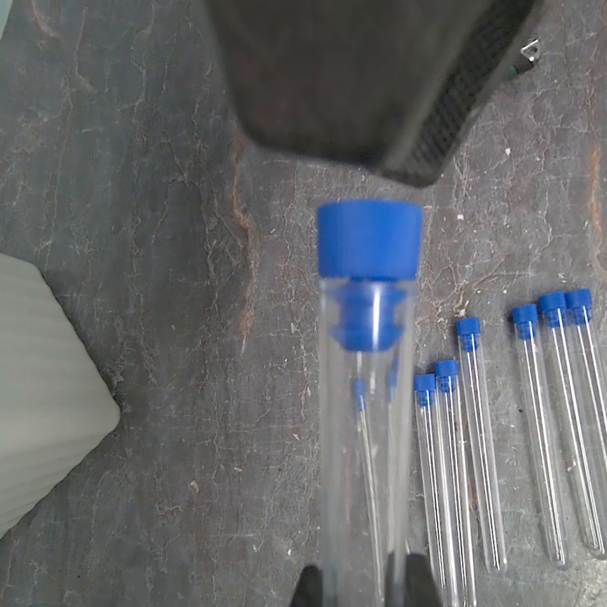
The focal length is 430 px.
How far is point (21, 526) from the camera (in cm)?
37.3
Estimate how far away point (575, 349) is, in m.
0.282
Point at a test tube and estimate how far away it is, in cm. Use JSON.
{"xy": [524, 314], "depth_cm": 28.1}
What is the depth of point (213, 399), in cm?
33.9
